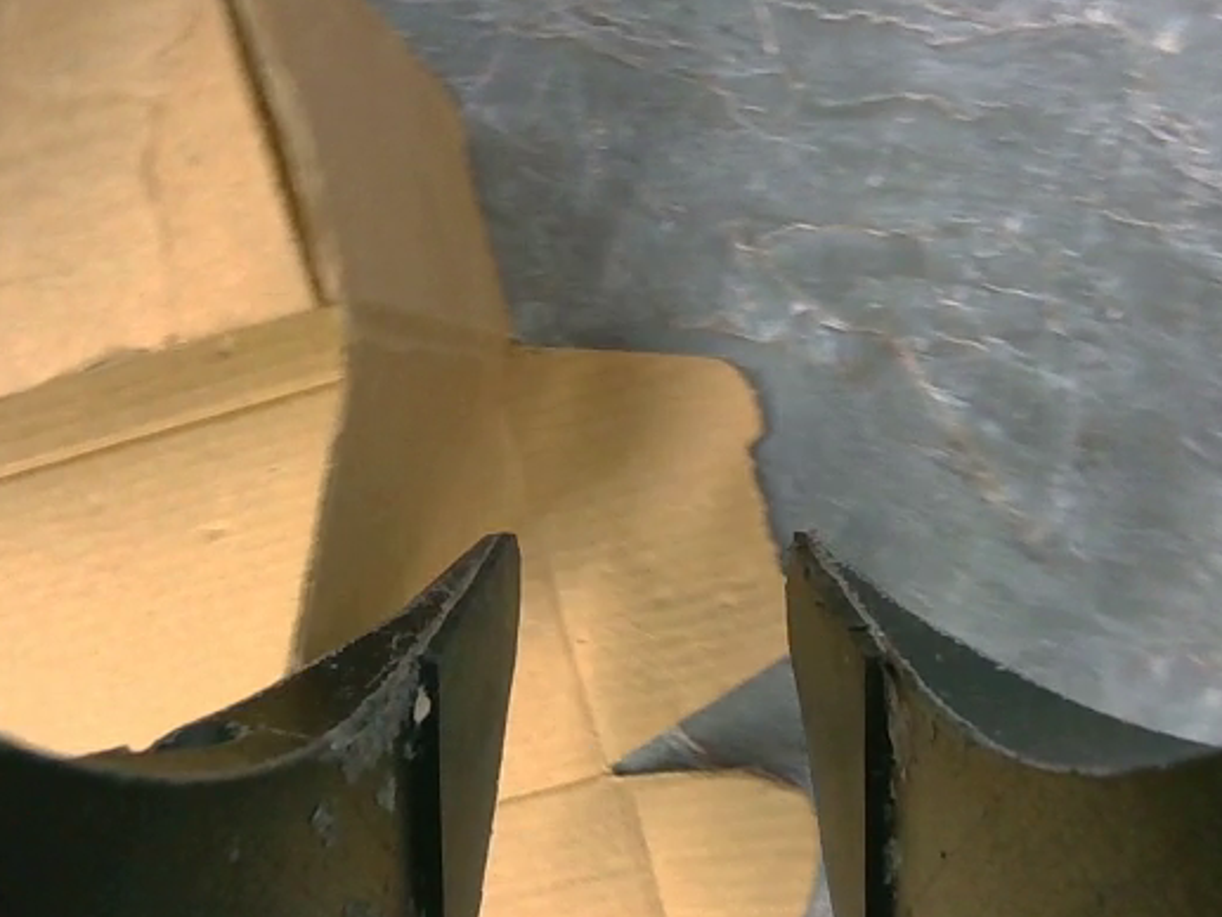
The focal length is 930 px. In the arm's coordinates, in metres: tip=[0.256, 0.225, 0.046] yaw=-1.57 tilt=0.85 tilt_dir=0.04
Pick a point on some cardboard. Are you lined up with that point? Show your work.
Cardboard: at (230, 398)
Where the gripper would land if lowered straight down: (658, 536)
Gap right in the picture ≈ -0.085 m
Gap up in the picture ≈ 0.028 m
Picture right, in the arm's axes = (cos(yaw), sin(yaw)) = (cos(-1.57), sin(-1.57)) = (0.001, -1.000)
Picture up, in the arm's axes = (-sin(yaw), cos(yaw)) = (1.000, 0.001)
Move = gap right × picture right + gap up × picture up = -0.085 × (0.001, -1.000) + 0.028 × (1.000, 0.001) = (0.028, 0.085) m
Target = tip + move = (0.256, 0.225) + (0.028, 0.085) = (0.284, 0.310) m
Length of the move = √(0.028² + 0.085²) = 0.089 m
Lined up (within 0.02 m)? 0.089 ≥ 0.02, so no
